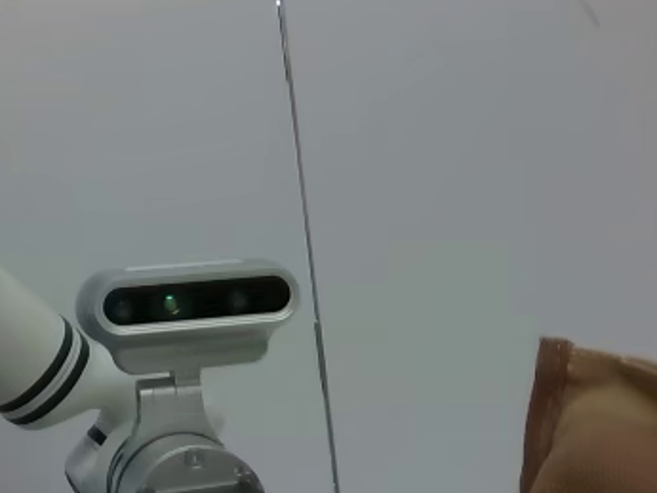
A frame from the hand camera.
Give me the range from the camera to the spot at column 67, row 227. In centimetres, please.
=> 83.7 centimetres
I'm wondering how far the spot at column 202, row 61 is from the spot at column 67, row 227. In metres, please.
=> 0.157 metres
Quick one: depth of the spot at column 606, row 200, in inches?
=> 35.5 inches
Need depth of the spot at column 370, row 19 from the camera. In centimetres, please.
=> 87.4 centimetres
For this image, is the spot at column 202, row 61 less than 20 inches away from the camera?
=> No
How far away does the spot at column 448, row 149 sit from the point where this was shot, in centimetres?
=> 88.3 centimetres
